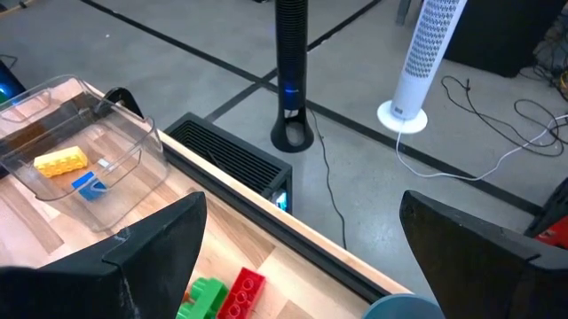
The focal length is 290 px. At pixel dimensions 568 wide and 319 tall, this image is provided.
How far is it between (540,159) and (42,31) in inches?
158.48

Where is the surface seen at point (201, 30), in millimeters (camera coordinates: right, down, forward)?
(-729, -1141, 2585)

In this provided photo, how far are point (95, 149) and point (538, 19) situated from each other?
2383 mm

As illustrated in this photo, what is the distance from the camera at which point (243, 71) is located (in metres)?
2.14

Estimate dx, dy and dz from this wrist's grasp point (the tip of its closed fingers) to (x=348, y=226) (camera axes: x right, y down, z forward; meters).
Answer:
(0.291, 0.301, 1.217)

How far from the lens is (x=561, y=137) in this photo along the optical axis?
1635 mm

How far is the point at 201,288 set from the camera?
0.34m

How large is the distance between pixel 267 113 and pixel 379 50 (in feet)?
3.69

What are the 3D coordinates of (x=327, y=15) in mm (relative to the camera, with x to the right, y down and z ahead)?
(415, -1330, 2692)

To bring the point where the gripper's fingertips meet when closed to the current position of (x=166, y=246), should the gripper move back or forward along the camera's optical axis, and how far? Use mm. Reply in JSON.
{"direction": "back", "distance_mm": 35}

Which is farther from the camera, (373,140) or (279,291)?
(373,140)

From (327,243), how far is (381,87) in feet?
5.92

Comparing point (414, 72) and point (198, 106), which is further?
point (198, 106)

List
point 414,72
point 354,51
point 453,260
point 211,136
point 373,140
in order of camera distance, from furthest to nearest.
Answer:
point 354,51 > point 373,140 > point 414,72 > point 211,136 > point 453,260

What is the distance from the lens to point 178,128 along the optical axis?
1.02m

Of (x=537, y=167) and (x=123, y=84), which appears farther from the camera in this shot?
(x=123, y=84)

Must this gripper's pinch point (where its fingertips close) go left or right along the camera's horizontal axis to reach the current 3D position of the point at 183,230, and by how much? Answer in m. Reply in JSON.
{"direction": "left", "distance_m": 0.040}

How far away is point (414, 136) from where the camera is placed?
5.485 ft

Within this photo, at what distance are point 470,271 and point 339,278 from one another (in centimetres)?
31.0

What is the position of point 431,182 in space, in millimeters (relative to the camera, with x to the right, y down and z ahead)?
(762, 128, 1468)

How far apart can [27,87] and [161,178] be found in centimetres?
242.0

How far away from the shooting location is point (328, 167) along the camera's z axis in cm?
154.7

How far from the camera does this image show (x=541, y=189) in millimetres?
1421

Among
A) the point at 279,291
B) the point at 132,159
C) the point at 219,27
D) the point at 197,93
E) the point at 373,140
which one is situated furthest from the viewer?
the point at 219,27

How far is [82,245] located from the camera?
40.6 cm

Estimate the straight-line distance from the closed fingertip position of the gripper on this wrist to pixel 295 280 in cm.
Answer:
29.4

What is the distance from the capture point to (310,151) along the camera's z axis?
1.62 metres
